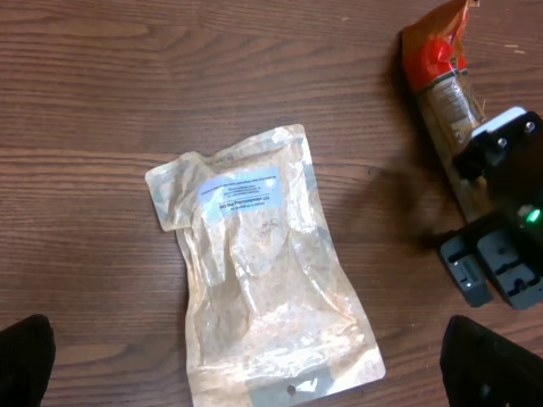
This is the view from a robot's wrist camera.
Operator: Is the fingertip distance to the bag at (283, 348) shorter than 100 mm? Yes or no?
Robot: No
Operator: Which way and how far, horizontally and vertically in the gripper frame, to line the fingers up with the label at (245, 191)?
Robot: Right 4 mm, down 53 mm
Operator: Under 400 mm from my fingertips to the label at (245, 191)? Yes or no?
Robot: Yes
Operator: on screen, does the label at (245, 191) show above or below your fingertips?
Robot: Above
